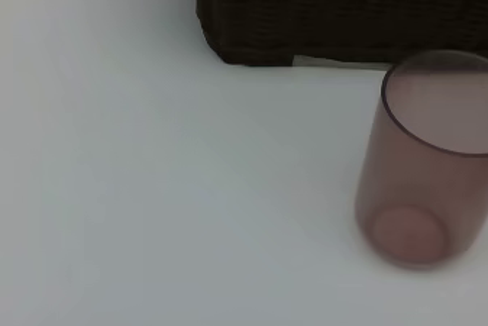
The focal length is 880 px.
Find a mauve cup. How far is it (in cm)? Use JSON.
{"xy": [453, 126], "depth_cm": 42.5}
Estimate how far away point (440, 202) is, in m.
0.399
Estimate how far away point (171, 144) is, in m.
0.494
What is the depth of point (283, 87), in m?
0.529
